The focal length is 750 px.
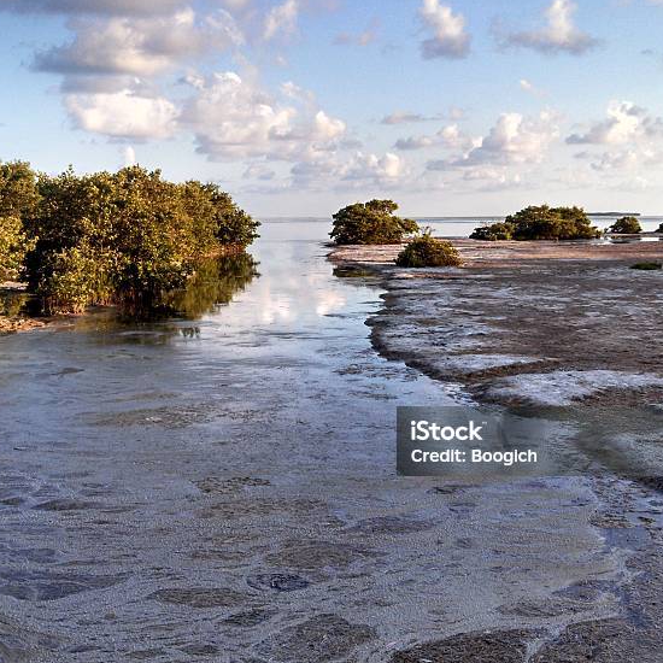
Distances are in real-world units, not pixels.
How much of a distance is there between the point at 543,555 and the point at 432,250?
48.7 m

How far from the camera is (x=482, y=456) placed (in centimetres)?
1196

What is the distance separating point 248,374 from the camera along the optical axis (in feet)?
60.9

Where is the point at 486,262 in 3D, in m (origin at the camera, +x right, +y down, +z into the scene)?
(12.56, -5.63, 60.62)

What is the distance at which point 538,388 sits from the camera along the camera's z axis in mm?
15797

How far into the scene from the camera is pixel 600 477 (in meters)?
10.8

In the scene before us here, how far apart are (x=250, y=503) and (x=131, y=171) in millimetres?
33792

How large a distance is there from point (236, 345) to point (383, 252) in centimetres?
5580

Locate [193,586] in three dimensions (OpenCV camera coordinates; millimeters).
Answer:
(-1417, 2617, 7729)

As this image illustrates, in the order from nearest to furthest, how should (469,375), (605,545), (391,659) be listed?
(391,659) → (605,545) → (469,375)

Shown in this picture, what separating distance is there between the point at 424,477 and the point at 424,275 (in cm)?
3803

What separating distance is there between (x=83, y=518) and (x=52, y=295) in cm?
2335

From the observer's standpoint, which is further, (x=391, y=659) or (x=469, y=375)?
(x=469, y=375)

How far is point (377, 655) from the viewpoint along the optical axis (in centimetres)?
652

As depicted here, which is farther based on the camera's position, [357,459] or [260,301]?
[260,301]

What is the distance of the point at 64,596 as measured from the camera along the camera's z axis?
7576 millimetres

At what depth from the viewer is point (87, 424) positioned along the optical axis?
1393cm

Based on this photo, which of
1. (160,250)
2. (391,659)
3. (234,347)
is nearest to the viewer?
(391,659)

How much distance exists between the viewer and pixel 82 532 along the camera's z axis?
9102 millimetres

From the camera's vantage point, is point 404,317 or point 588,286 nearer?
point 404,317

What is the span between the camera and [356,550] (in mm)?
8617

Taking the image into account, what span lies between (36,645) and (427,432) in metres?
8.12

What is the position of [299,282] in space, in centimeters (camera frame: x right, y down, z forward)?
(-199, -305, 4664)
